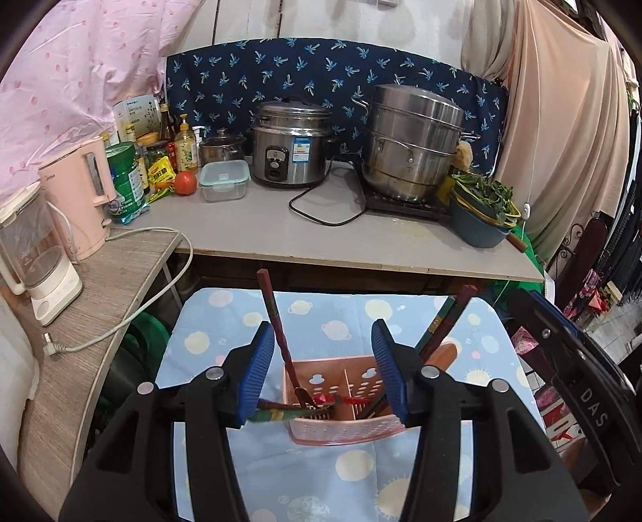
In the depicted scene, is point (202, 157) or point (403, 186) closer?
point (403, 186)

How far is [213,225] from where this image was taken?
0.56 m

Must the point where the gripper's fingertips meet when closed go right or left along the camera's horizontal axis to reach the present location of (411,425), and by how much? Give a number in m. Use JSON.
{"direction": "right", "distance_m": 0.029}

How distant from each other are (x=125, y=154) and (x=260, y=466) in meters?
0.70

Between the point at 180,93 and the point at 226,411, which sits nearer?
the point at 226,411

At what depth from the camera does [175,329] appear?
38.1cm

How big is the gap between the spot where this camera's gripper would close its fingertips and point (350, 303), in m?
0.34

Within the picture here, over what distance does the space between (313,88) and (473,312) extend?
89.3 centimetres

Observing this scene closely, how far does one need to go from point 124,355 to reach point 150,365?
0.358 feet

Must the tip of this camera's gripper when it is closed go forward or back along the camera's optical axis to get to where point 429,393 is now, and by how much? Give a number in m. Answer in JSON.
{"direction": "back", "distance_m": 0.064}

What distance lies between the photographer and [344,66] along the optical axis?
69.4 centimetres

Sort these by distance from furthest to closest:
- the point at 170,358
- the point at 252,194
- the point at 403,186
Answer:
the point at 252,194 > the point at 403,186 > the point at 170,358

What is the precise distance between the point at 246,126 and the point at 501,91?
1124mm

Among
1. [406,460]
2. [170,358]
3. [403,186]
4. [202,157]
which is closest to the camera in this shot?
[406,460]

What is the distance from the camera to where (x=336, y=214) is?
0.66 metres

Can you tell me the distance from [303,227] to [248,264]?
17.2 cm

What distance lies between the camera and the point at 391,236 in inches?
23.89

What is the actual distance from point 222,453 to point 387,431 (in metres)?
0.30

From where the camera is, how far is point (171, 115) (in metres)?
0.78

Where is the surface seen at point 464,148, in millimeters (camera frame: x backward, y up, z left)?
(-670, 378, -480)

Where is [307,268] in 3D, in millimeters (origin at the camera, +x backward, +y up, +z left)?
(-577, -17, 33)

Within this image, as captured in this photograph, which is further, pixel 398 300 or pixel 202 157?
pixel 202 157

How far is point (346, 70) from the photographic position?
2.314 ft

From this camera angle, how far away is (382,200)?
2.194 ft

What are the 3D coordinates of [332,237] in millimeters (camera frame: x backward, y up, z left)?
(-572, 55, -24)

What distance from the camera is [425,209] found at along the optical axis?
671 millimetres

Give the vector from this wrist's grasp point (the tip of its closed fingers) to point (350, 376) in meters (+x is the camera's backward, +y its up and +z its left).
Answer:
(-0.116, -0.091, -0.032)
